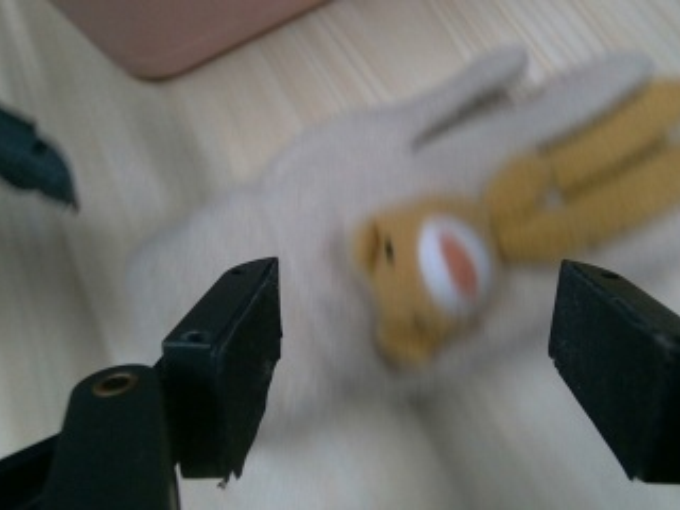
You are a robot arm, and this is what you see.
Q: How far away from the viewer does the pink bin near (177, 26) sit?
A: 7.4 inches
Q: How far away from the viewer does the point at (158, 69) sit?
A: 8.0 inches
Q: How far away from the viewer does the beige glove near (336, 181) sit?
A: 6.3 inches
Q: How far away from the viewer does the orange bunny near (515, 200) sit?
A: 6.0 inches
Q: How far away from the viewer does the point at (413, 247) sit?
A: 4.8 inches
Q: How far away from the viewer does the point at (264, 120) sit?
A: 8.0 inches
